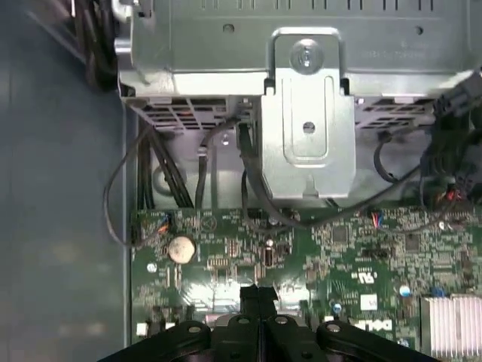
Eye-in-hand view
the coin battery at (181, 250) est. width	2.2 cm.
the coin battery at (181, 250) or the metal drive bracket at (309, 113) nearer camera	The metal drive bracket.
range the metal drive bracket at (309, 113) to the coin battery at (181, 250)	13.8 cm.
